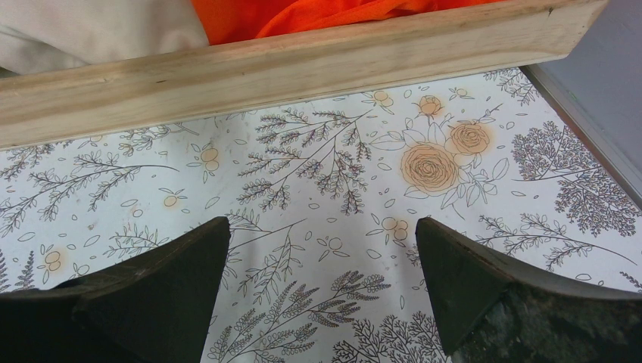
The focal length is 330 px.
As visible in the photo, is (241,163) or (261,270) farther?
(241,163)

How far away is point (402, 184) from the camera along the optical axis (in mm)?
222

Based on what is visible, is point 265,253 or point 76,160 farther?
point 76,160

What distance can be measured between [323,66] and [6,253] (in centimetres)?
24.2

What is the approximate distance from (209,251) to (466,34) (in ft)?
0.72

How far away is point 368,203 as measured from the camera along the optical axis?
21.7 centimetres

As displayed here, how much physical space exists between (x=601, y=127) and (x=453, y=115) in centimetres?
10.9

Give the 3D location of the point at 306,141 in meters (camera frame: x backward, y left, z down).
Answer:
(-0.242, 0.013, -0.032)

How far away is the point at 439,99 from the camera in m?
0.26

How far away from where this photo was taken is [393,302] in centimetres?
18.7

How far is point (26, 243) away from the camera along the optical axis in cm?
21.2

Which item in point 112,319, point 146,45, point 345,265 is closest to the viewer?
point 112,319

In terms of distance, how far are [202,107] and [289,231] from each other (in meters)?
0.12

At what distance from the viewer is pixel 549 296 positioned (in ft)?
0.21

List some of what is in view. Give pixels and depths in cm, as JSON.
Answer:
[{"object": "wooden tray", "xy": [303, 69], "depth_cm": 23.1}]

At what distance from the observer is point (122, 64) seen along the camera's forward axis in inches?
8.42

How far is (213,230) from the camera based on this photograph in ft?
0.42

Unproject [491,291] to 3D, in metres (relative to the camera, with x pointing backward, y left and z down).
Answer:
(-0.083, -0.043, 0.027)
